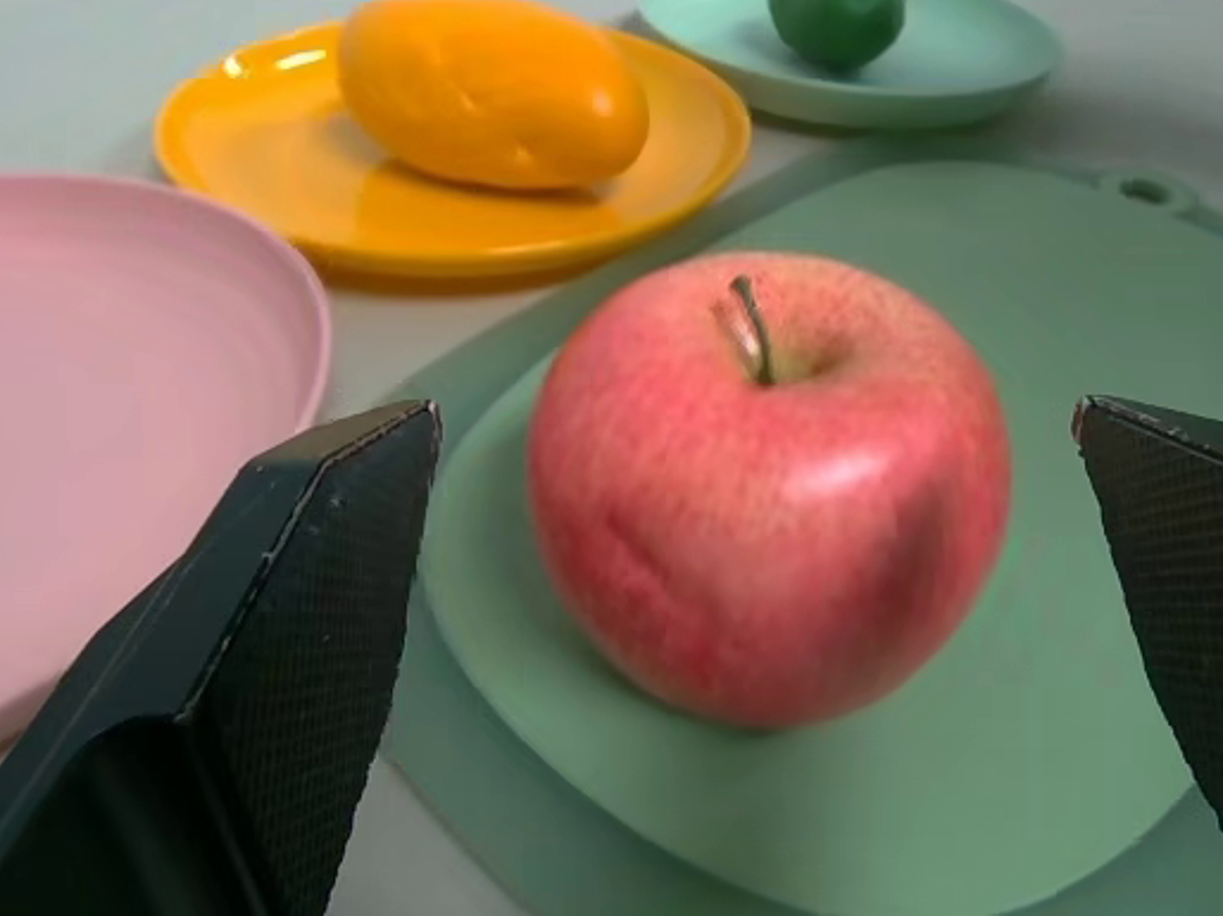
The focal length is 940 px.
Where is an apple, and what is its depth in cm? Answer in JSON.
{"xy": [767, 441], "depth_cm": 12.2}
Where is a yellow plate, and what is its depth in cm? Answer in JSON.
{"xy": [260, 136], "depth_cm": 31.0}
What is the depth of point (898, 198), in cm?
32.0
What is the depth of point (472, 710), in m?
0.154
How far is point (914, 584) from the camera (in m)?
0.121
